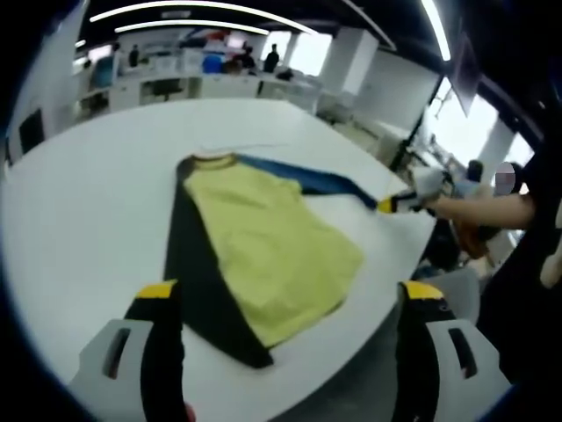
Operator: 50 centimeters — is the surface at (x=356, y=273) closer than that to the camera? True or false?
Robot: true
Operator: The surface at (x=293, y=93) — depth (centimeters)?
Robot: Estimated at 220.1 centimeters.
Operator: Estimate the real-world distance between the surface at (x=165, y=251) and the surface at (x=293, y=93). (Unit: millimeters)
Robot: Around 2527 millimeters.
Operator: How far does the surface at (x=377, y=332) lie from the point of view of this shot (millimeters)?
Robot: Estimated at 242 millimeters.
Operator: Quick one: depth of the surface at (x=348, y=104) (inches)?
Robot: Looks like 134.2 inches.
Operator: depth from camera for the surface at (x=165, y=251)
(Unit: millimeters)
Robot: About 251 millimeters.
